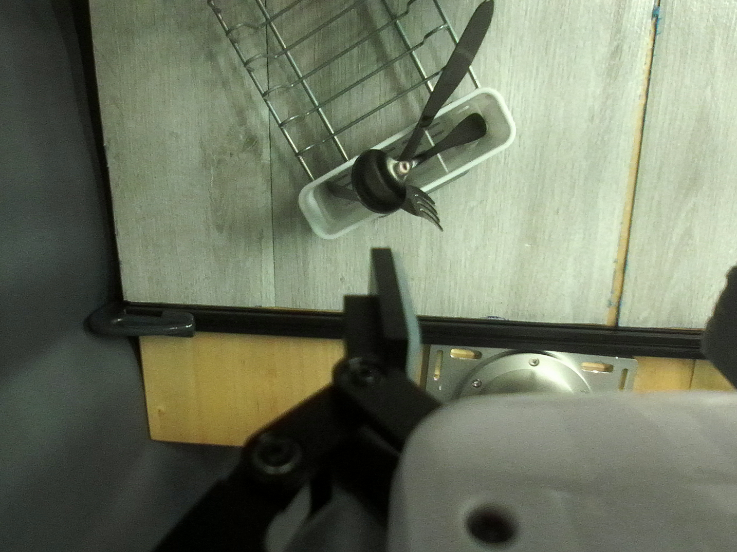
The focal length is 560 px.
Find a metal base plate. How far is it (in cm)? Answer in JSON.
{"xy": [450, 372], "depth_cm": 53.3}
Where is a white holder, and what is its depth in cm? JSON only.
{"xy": [323, 215], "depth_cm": 42.6}
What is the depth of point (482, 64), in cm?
45.4
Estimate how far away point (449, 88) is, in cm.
32.6
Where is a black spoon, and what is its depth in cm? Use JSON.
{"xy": [378, 182], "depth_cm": 34.7}
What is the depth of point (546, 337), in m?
0.51
